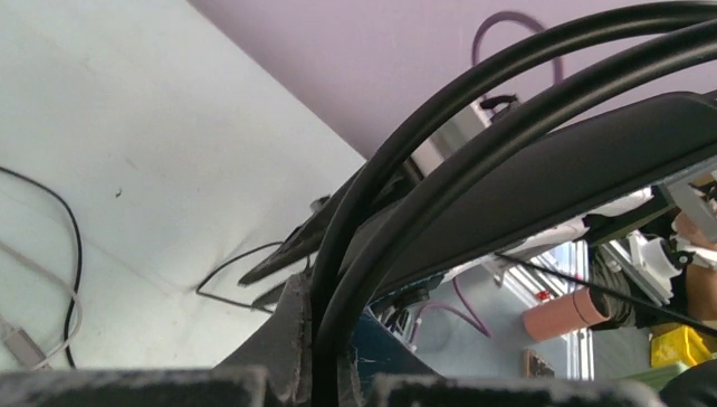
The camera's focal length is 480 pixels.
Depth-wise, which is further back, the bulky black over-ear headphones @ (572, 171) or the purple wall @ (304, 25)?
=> The more distant is the purple wall.
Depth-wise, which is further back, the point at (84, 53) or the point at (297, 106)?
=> The more distant is the point at (297, 106).
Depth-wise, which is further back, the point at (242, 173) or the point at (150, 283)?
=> The more distant is the point at (242, 173).
